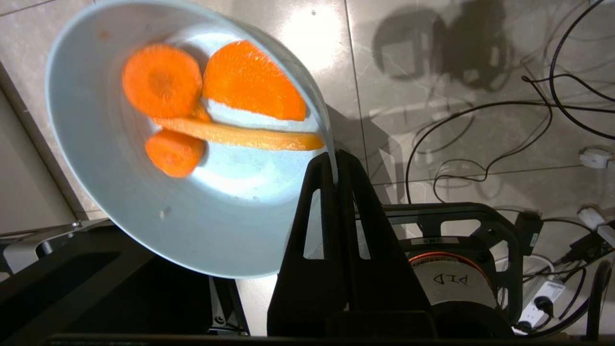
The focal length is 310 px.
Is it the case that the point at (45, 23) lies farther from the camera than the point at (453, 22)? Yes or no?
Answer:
Yes
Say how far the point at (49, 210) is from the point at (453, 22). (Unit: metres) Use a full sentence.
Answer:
Going straight from the point at (49, 210) to the point at (453, 22) covers 1.289 m.
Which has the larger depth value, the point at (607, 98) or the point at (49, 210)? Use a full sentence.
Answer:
Between the point at (607, 98) and the point at (49, 210), the more distant from the lens is the point at (49, 210).
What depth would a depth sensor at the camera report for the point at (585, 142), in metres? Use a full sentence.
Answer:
From the lens, the point at (585, 142) is about 0.713 m away.
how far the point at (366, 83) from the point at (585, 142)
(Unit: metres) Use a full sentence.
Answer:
The Euclidean distance from the point at (366, 83) to the point at (585, 142) measures 0.531 m.
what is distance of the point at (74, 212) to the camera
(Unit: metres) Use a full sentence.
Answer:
The point at (74, 212) lies at roughly 1.012 m from the camera.
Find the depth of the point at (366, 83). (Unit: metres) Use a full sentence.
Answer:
Judging by eye, the point at (366, 83) is 0.744 m from the camera.
